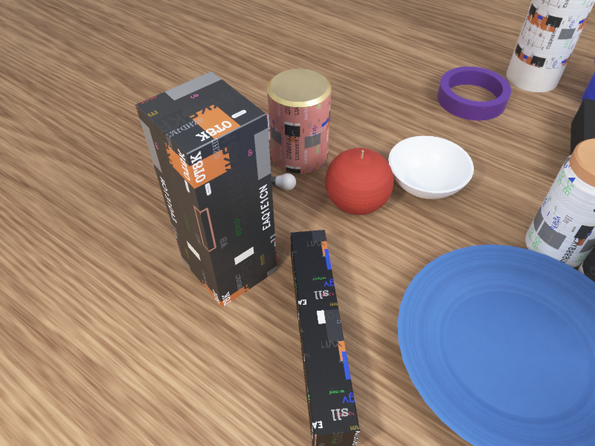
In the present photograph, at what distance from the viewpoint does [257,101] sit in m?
0.74

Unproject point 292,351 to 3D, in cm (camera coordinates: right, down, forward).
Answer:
(-0.5, 12.3, 48.0)

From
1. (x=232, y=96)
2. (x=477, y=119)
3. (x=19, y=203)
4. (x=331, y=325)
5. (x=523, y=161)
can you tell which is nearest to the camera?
(x=232, y=96)

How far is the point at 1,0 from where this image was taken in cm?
95.2

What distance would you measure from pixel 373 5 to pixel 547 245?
60.0 cm

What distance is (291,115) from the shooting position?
565mm

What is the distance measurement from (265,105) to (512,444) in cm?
52.6

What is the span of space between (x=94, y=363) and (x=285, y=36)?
2.028ft

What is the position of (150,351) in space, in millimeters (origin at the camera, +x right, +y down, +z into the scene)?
(-141, 123, 481)

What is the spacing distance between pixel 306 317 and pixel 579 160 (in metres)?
0.28

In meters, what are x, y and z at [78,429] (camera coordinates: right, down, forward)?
(-0.189, 0.178, 0.434)

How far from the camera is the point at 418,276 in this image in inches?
20.10

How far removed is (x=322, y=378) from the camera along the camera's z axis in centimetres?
41.5

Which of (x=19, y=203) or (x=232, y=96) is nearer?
(x=232, y=96)

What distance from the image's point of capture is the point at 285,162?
0.62 meters

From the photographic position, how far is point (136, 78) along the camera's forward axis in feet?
2.56

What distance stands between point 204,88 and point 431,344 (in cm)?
30.8

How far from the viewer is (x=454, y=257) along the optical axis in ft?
1.73

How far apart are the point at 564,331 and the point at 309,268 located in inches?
10.03

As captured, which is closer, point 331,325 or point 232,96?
point 232,96

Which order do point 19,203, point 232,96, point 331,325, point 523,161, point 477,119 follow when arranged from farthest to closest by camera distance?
point 477,119 → point 523,161 → point 19,203 → point 331,325 → point 232,96

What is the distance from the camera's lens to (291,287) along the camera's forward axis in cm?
52.7
